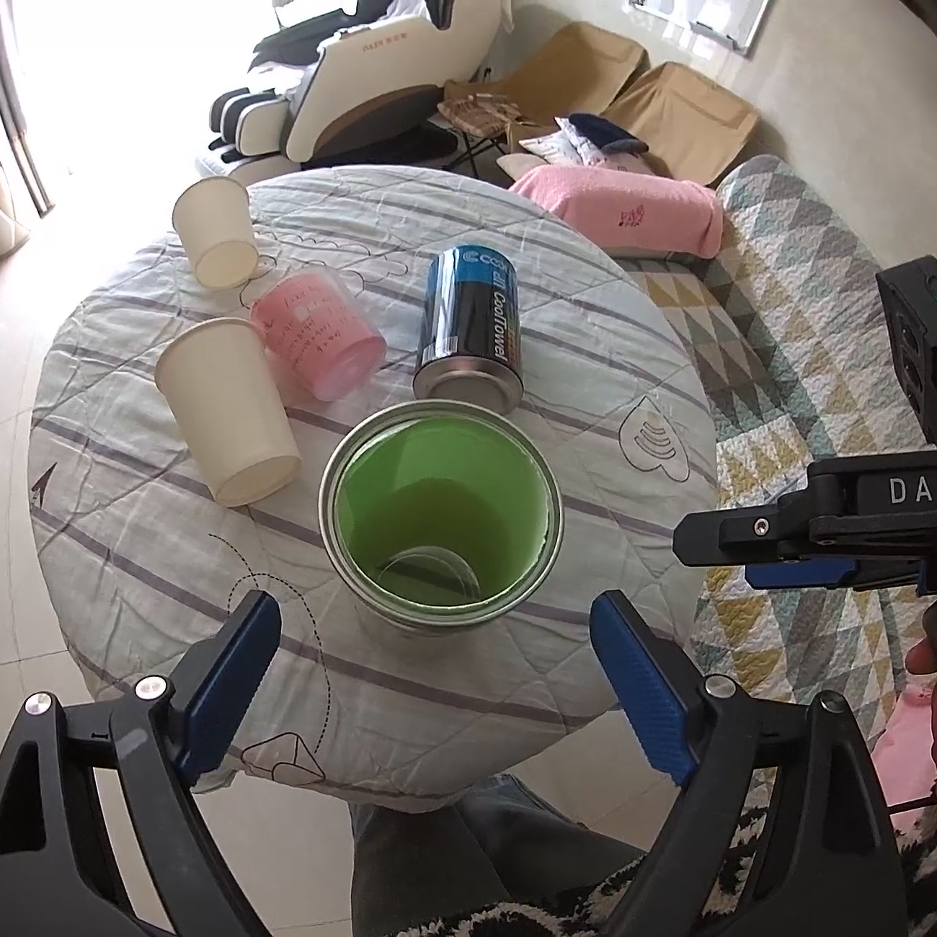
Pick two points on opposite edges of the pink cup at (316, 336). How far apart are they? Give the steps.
Actual size ≈ 5.7 cm
Opposite edges: (280, 363), (358, 305)
Size in the image = √((358 − 280)² + (363 − 305)²) = 97 px
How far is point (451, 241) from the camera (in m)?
0.36
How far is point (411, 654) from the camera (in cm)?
21.5
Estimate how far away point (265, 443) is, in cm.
20.4
